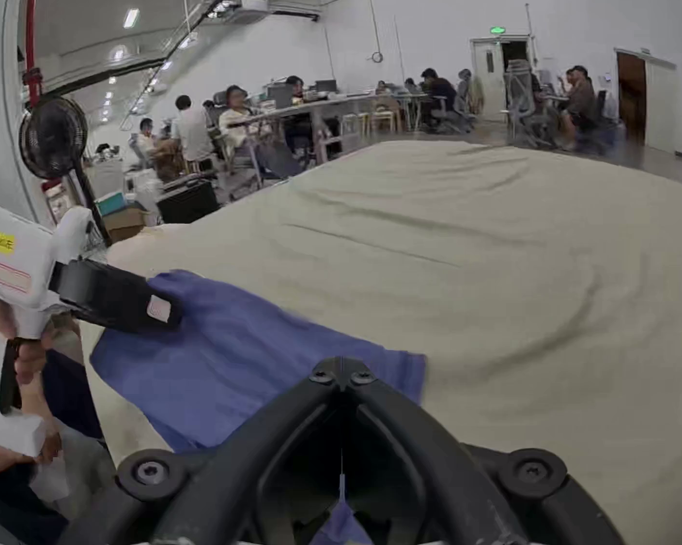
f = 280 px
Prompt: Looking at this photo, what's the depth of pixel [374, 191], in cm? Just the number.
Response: 68.5

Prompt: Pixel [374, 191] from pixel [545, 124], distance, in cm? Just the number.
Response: 363.4

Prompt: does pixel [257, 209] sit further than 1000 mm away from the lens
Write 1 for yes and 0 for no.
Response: 0

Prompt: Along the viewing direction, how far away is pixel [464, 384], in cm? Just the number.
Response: 23.1

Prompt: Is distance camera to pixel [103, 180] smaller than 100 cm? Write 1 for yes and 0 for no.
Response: 0

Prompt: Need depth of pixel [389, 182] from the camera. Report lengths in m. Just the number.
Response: 0.730

